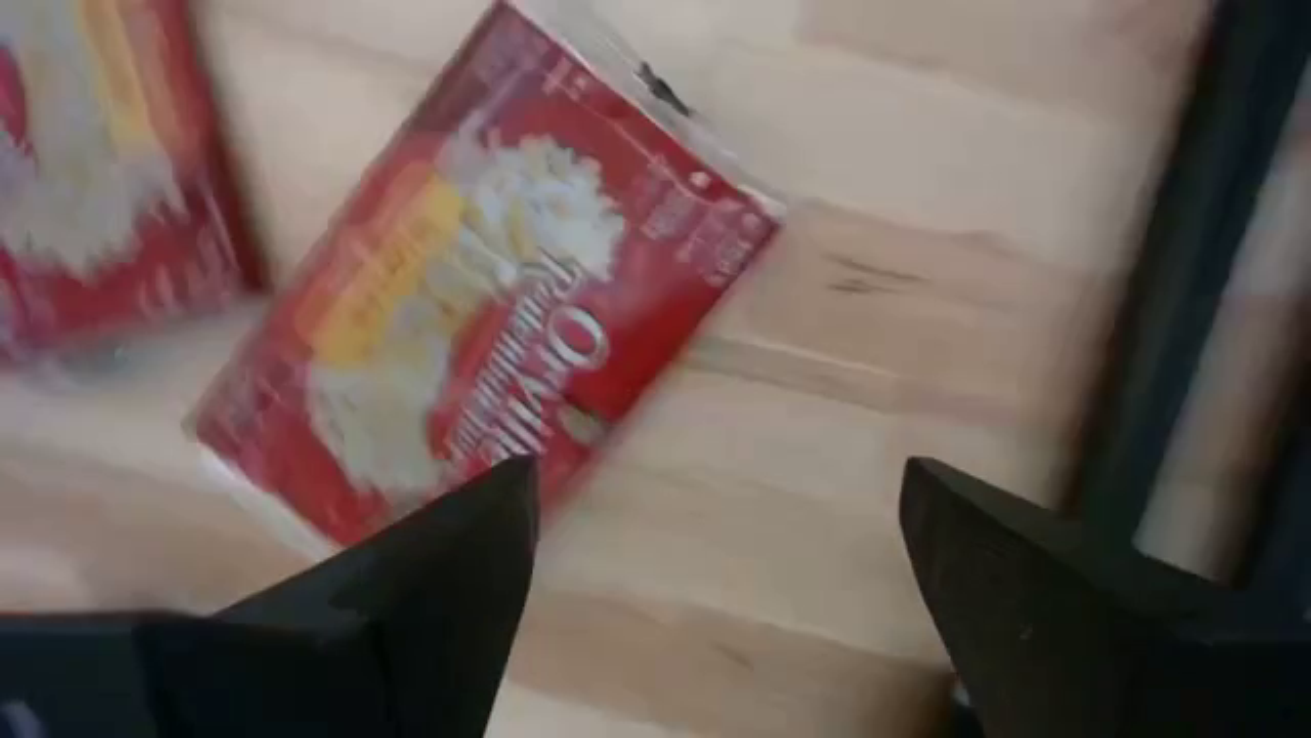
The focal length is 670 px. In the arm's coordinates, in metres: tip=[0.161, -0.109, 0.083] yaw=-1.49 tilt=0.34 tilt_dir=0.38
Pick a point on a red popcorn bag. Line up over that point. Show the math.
Red popcorn bag: pixel (554, 226)
Spot straight below the gripper: (724, 439)
Error right in the picture: about -0.044 m
Error up in the picture: about 0.053 m
Picture right, in the arm's axes = (cos(yaw), sin(yaw)) = (cos(-1.49), sin(-1.49)) = (0.081, -0.997)
Picture up, in the arm's axes = (-sin(yaw), cos(yaw)) = (0.997, 0.081)
Move = error right * picture right + error up * picture up = -0.044 * (0.081, -0.997) + 0.053 * (0.997, 0.081) = (0.049, 0.048) m
New position = tip + move = (0.161, -0.109) + (0.049, 0.048) = (0.210, -0.061) m
Length of the move = sqrt(0.049^2 + 0.048^2) = 0.069 m
Lined up before the move (within 0.02 m)? 0.069 >= 0.02, so no
